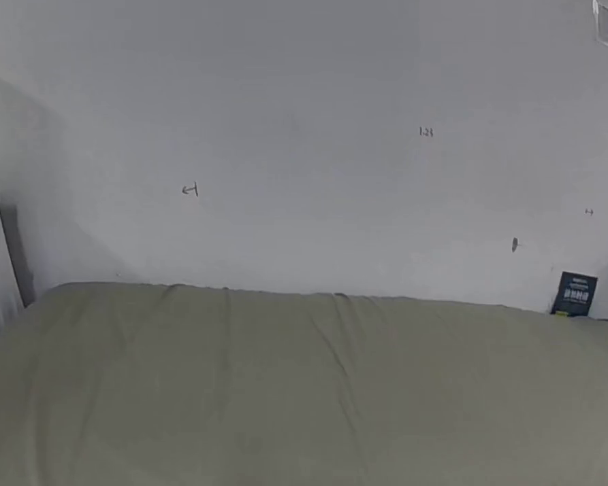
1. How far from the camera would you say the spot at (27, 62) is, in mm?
The spot at (27, 62) sits about 932 millimeters away.
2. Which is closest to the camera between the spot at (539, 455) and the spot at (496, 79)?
It looks like the spot at (539, 455) is nearer.
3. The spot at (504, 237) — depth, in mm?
1115 millimeters.
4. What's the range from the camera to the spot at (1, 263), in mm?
The camera is 934 millimeters from the spot at (1, 263).
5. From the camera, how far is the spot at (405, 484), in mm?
I'd say 459 millimeters.
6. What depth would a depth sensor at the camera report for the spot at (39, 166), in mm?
Close to 1032 millimeters.
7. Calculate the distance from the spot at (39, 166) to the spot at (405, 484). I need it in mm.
The distance is about 1279 millimeters.
